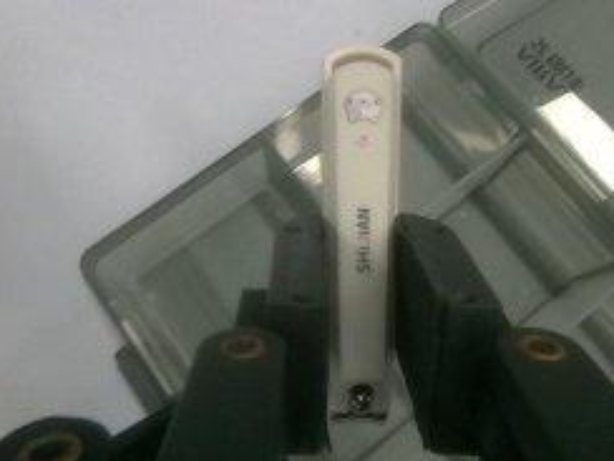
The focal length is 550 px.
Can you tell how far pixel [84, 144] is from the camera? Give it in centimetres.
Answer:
around 20.8 cm
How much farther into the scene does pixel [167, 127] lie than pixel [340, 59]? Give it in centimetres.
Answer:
around 12.2 cm
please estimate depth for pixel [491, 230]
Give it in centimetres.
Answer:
around 19.8 cm
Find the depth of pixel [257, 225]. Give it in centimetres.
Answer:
around 19.8 cm
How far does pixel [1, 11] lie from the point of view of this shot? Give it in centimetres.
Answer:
around 22.1 cm
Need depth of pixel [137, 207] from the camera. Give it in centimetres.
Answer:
around 20.2 cm
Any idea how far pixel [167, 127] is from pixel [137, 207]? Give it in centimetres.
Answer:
around 3.3 cm
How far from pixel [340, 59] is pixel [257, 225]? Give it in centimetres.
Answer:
around 11.6 cm
